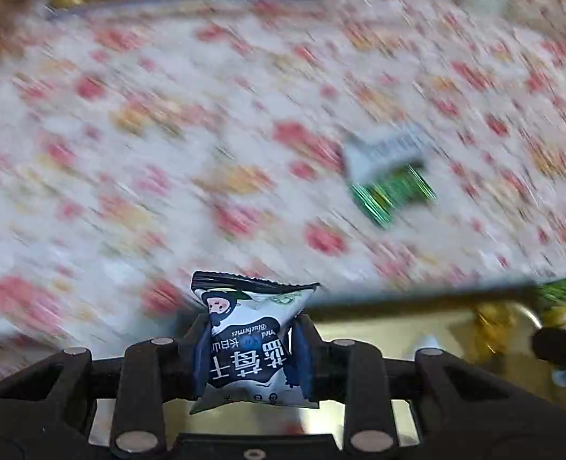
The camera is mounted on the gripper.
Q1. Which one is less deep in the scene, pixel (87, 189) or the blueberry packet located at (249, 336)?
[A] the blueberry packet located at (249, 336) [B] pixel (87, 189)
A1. [A]

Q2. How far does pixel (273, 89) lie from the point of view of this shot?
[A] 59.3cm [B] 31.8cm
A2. [B]

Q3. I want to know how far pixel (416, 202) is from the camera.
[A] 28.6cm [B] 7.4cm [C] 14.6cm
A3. [A]

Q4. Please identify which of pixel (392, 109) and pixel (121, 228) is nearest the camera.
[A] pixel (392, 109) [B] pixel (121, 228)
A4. [B]

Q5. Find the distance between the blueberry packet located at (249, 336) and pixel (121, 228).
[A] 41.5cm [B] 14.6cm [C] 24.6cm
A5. [B]

